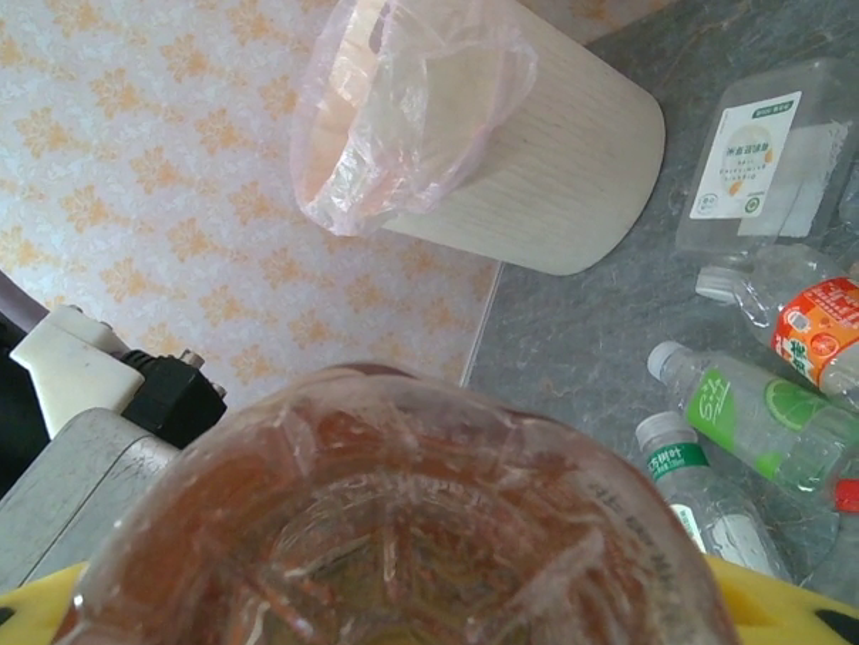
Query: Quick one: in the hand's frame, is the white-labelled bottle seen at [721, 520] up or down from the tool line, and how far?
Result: Down 0.189m
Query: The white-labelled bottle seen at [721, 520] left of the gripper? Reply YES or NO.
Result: NO
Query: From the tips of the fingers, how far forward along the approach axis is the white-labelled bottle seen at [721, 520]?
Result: Roughly 0.199m
